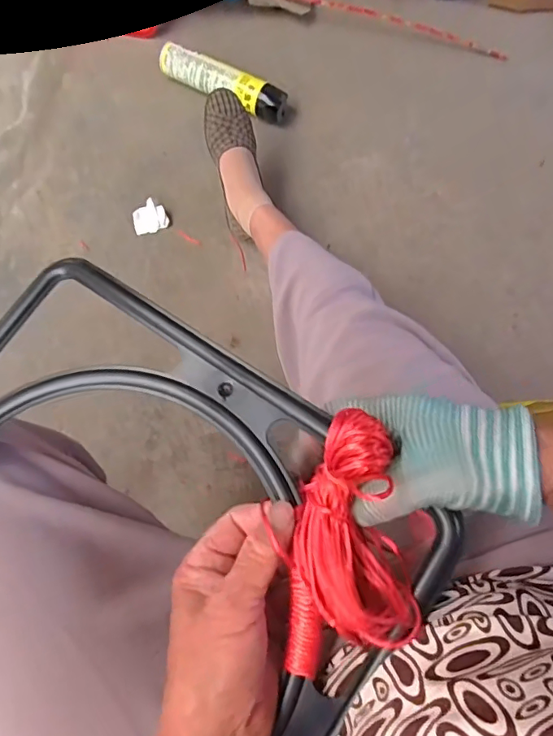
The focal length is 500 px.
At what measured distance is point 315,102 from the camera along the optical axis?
1039 millimetres

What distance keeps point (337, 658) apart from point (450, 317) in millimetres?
709

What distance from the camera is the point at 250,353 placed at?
2.876 ft

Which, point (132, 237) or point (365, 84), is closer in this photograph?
point (132, 237)

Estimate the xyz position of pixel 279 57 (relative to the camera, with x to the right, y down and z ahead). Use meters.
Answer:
(0.006, -0.665, 1.068)

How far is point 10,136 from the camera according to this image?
100.8 centimetres

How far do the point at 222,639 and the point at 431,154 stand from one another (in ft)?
3.231

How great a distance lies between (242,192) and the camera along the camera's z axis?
0.834 metres

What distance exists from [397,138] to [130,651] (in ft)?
3.272

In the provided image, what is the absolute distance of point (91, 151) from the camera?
99.5cm

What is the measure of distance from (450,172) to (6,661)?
1.001 metres

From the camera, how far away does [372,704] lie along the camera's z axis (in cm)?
24.4

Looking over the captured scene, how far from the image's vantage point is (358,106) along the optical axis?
1036 mm

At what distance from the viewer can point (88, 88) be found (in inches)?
40.88

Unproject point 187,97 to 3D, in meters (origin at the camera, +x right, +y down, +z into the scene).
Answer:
(-0.180, -0.545, 1.008)

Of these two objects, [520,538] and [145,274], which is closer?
[520,538]

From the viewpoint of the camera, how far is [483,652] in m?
0.238

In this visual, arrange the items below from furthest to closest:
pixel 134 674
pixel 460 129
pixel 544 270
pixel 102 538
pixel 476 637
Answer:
pixel 460 129
pixel 544 270
pixel 102 538
pixel 134 674
pixel 476 637

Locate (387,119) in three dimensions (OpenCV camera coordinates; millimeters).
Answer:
(227, -507, 1020)

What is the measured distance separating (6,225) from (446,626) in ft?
3.281

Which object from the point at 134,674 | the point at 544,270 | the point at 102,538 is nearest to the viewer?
the point at 134,674

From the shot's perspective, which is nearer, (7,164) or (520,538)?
(520,538)

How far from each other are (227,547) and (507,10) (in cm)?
134.1
